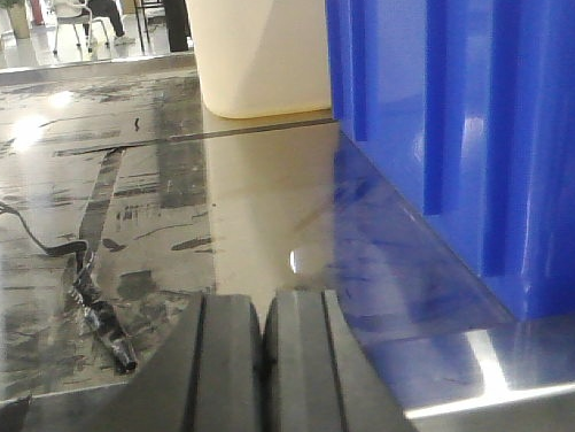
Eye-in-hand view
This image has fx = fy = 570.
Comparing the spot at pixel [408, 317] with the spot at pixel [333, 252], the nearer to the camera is the spot at pixel [408, 317].
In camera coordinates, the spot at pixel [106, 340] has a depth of 0.258 m.
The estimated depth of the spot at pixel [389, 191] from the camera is 0.387 m.
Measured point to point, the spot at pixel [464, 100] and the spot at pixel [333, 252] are 0.109 m apart.
